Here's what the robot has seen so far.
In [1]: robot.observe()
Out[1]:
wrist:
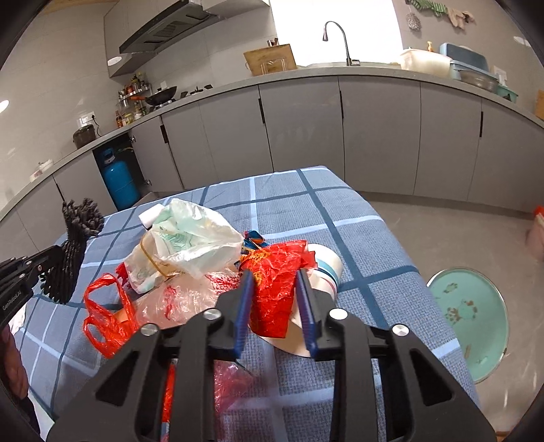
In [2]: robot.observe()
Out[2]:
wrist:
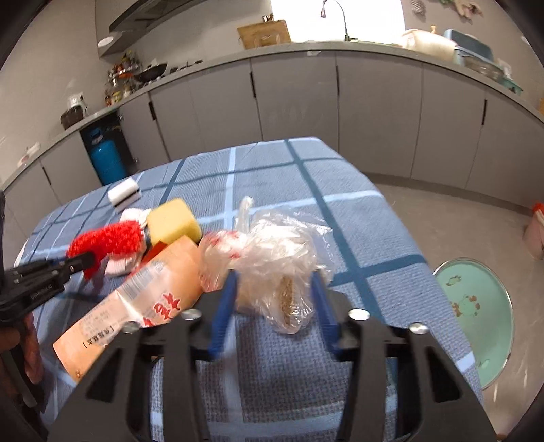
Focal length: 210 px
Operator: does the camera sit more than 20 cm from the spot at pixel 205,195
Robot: yes
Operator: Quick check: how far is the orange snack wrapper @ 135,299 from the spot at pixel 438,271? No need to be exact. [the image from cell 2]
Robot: around 37 cm
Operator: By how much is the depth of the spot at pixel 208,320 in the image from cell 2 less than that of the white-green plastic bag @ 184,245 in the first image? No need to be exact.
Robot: 6 cm
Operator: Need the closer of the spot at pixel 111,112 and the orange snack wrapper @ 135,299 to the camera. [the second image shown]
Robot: the orange snack wrapper @ 135,299
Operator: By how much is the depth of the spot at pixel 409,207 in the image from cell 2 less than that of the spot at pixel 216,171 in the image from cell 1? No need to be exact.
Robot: 48 cm
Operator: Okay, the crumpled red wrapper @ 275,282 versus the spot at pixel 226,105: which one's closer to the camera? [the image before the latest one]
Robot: the crumpled red wrapper @ 275,282
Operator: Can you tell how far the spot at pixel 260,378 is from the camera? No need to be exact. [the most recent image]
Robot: around 11 cm
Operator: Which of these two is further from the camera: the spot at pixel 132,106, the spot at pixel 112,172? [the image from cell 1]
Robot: the spot at pixel 132,106
